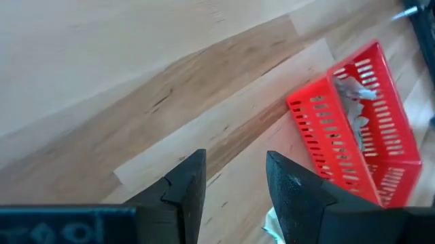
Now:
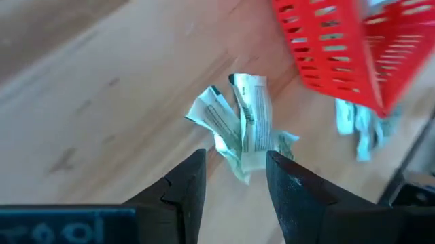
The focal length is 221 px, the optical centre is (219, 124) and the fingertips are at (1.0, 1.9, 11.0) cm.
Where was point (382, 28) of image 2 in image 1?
[375, 159]
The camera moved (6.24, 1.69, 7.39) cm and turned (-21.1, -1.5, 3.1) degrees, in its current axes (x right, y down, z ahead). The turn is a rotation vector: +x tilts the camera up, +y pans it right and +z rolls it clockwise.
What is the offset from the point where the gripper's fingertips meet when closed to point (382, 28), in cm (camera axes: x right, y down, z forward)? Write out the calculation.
Match in image 1: (375, 159)
Lens distortion: small, but the shift is too small to rely on once the turn is undone
Estimated depth ≈ 17.5 cm
Right of the camera ≈ 13.1 cm
Down from the camera ≈ -7.7 cm
From the fingertips = (right, down, depth) - fingertips = (13.1, -7.7, 17.5) - (1.0, 1.9, 11.0) = (12.1, -9.6, 6.5) cm
If I closed now, would that point be between the fingertips? no
